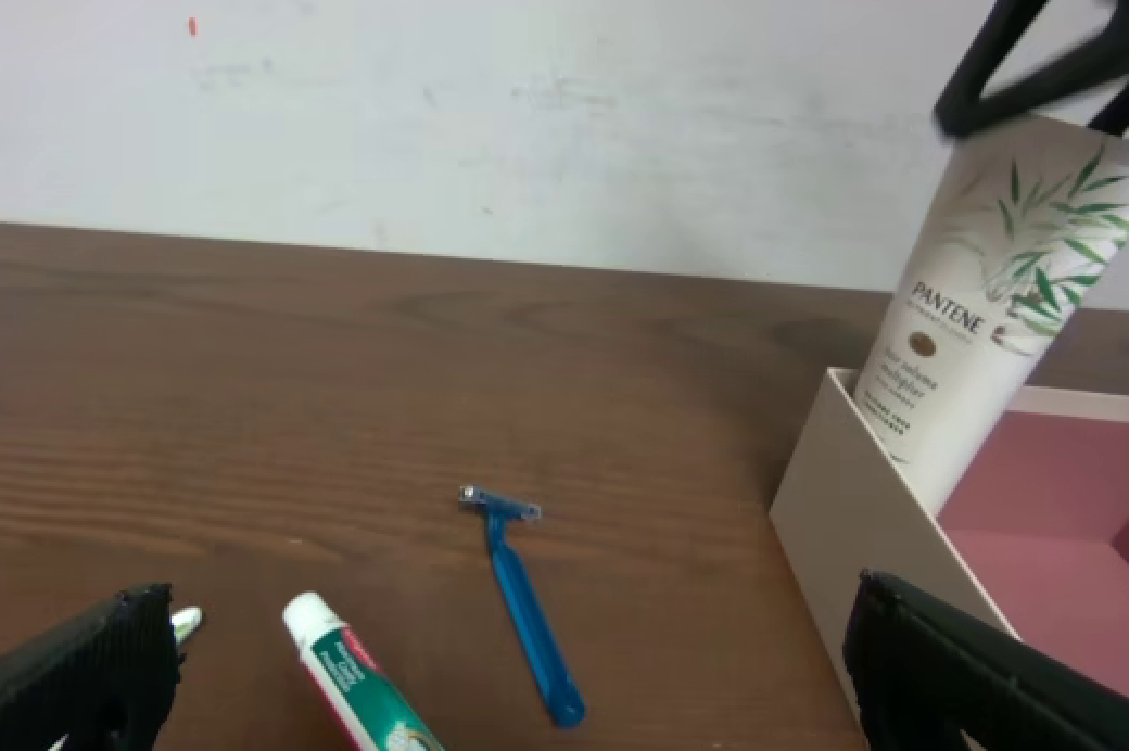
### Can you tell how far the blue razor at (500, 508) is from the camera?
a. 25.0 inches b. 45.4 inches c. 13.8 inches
c.

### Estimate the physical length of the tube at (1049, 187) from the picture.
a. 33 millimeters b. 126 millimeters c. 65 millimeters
b.

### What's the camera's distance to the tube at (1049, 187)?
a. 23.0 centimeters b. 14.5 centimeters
a.

